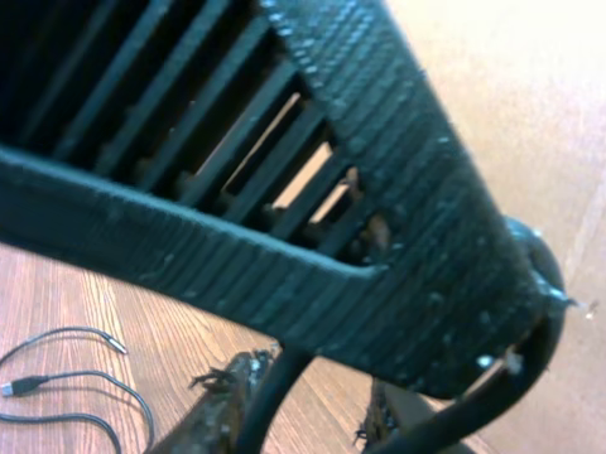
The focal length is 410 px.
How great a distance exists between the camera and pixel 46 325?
0.607 metres

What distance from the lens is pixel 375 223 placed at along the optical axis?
0.040 meters

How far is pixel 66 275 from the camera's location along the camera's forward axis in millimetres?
738

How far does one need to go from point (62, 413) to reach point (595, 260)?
0.604 meters

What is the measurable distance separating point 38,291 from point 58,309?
6.6cm

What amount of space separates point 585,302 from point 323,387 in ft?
1.128

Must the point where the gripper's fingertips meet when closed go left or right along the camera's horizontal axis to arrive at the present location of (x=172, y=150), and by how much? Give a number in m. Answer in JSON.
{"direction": "left", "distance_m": 0.018}

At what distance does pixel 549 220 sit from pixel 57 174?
502 mm

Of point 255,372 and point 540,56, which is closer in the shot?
point 255,372

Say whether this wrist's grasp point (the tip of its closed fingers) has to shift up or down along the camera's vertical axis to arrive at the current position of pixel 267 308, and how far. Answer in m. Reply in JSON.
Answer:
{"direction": "up", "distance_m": 0.026}

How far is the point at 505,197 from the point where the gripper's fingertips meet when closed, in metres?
0.469

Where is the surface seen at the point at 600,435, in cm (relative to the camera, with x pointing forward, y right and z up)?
(40.6, 30.7, -21.6)

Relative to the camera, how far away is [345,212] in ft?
0.136

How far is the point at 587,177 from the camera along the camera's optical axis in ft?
1.342

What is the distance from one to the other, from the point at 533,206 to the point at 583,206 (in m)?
0.054

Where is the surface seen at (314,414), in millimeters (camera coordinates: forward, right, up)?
(527, 16, -241)

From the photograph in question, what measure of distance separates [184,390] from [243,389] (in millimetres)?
512

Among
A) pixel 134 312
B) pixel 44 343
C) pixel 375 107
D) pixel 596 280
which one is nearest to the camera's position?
pixel 375 107

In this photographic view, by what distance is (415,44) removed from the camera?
609 millimetres

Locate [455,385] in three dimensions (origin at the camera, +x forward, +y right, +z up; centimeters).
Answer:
(3.9, 1.5, -1.5)

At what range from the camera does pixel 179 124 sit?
1.72 inches

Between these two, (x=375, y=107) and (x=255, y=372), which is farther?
(x=255, y=372)

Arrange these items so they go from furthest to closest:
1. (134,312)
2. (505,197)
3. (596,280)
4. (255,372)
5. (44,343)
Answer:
1. (134,312)
2. (44,343)
3. (505,197)
4. (596,280)
5. (255,372)

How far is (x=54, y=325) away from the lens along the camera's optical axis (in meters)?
0.610

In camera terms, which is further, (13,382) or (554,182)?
(13,382)

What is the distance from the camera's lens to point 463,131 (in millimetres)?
540

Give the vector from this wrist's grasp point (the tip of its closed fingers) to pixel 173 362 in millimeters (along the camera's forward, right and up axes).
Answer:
(481, -183, -154)
